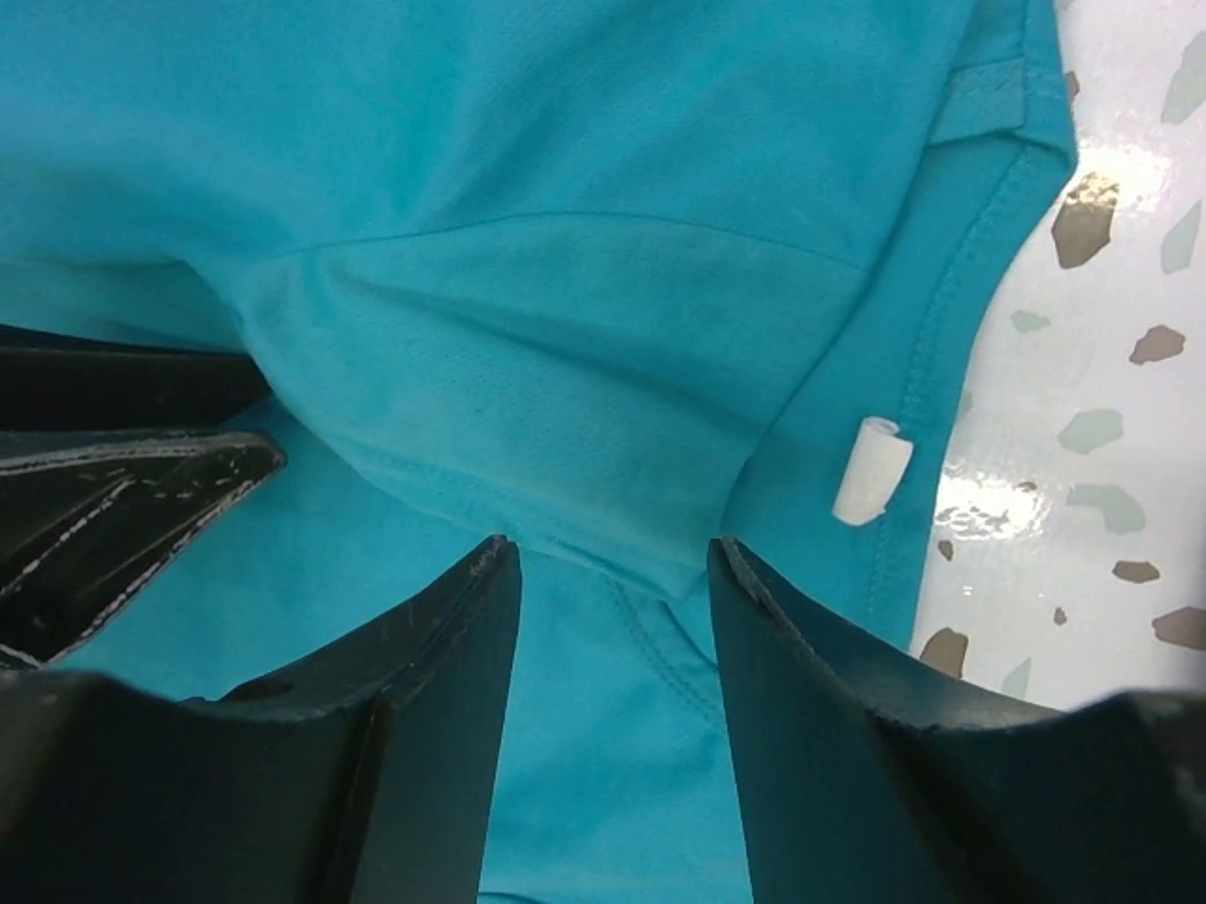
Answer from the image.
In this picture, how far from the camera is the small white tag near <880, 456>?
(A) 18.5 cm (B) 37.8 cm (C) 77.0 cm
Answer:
A
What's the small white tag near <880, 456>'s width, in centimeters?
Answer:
1.3 cm.
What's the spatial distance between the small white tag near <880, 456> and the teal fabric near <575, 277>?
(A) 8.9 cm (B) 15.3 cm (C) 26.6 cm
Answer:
A
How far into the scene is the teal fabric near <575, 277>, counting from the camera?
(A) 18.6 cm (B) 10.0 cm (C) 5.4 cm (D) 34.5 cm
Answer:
A
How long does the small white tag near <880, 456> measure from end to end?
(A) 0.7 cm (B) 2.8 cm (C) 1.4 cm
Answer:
B
